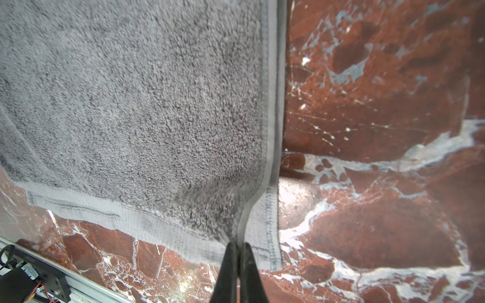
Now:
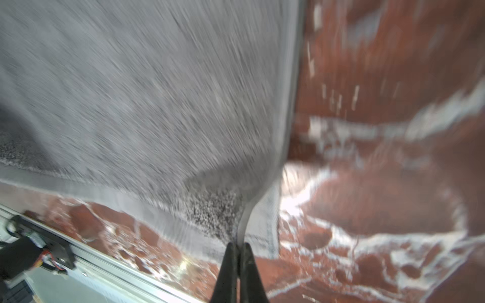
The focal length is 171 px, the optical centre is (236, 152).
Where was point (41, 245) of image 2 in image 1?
[33, 277]
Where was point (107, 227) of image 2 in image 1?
[104, 258]
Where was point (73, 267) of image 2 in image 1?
[68, 299]
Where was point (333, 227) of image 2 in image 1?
[334, 260]
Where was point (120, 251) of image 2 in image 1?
[116, 282]
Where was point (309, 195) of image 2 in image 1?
[308, 228]
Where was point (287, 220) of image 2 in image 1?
[288, 251]
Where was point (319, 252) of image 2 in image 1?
[322, 285]
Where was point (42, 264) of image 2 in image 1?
[34, 296]
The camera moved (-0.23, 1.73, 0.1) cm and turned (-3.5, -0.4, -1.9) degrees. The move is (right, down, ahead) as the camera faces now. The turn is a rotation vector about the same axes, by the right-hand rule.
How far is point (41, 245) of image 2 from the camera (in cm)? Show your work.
Same point in image 1: (33, 277)
Lens distortion: small, but non-square pixels can throw off triangulation
Depth ≈ 35.9 cm
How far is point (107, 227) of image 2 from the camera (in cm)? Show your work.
Same point in image 1: (104, 258)
Lens distortion: small, but non-square pixels can throw off triangulation
Depth ≈ 26.7 cm
